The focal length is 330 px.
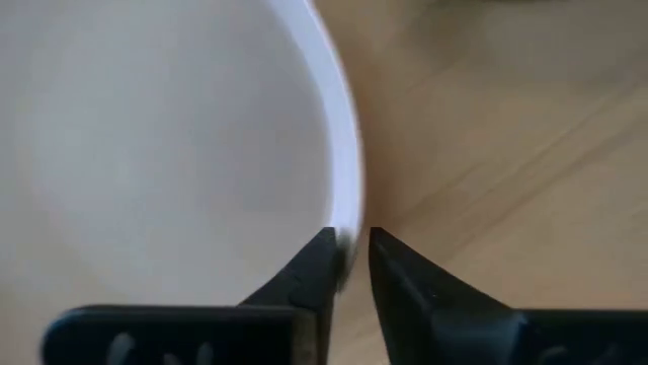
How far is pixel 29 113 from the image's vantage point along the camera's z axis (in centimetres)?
11.7

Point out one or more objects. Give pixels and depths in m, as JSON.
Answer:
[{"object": "pale pink plate", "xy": [152, 142], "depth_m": 0.115}]

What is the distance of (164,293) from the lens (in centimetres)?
13.5

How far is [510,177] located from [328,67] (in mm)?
68

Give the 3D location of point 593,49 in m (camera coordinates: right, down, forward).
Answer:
(0.076, -0.038, 0.092)

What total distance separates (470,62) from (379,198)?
0.164ft

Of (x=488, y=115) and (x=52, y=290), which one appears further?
(x=52, y=290)

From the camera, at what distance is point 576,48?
0.092 metres

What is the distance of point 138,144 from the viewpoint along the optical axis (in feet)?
0.380

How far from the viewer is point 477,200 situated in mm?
108

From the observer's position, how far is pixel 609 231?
106 mm

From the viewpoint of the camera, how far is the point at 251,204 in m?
0.118

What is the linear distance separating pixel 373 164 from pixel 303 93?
32mm

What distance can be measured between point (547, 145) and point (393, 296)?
6.9cm

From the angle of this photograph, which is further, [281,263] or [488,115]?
[281,263]

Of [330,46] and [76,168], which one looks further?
[76,168]

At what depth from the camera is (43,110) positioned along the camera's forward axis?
116 millimetres

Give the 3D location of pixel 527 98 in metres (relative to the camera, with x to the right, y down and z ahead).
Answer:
(0.060, -0.026, 0.098)
